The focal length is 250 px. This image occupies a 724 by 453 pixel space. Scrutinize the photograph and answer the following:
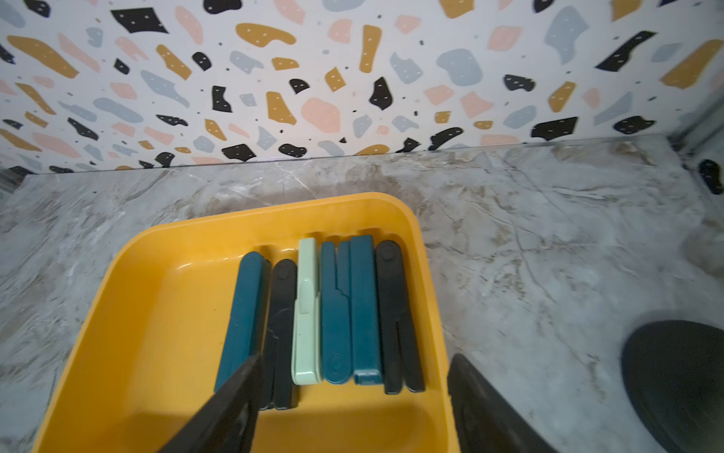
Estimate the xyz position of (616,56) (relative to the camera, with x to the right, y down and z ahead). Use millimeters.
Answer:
(292, -176, 283)

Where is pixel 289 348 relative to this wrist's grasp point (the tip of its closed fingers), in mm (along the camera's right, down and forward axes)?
(-69, 65, 159)

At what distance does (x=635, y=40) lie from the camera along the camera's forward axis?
27.0 centimetres

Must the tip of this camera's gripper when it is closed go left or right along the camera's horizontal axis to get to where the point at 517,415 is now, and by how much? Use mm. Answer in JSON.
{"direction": "right", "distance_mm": 42}

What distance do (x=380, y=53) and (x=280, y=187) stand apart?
222 mm

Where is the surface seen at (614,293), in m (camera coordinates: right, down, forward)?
(0.265, 0.065, 0.260)

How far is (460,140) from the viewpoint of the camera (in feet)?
1.284

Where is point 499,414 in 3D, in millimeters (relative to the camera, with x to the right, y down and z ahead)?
(38, 46, 66)

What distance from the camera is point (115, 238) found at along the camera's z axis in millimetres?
405

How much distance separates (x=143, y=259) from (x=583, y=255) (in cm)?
51.4

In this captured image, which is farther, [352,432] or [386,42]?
[386,42]

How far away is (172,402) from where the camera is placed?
276 mm

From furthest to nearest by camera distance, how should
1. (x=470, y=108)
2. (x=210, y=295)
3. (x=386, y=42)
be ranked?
1. (x=470, y=108)
2. (x=210, y=295)
3. (x=386, y=42)

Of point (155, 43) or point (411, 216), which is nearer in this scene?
point (411, 216)

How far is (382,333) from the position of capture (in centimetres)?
24.9

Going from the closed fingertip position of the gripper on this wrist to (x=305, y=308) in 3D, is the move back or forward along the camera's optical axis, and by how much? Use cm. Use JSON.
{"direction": "forward", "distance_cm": 17.1}

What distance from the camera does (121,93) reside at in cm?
36.5

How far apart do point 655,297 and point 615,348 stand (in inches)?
2.71

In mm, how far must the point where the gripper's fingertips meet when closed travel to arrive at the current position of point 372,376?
159

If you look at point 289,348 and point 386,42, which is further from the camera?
point 386,42

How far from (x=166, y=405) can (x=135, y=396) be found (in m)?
0.039

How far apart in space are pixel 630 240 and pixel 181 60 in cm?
56.8

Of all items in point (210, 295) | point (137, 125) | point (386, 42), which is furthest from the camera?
point (137, 125)

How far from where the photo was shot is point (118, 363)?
0.273 meters

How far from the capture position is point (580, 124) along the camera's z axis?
353 mm

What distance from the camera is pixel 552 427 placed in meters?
0.221

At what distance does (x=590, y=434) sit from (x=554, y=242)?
169 mm
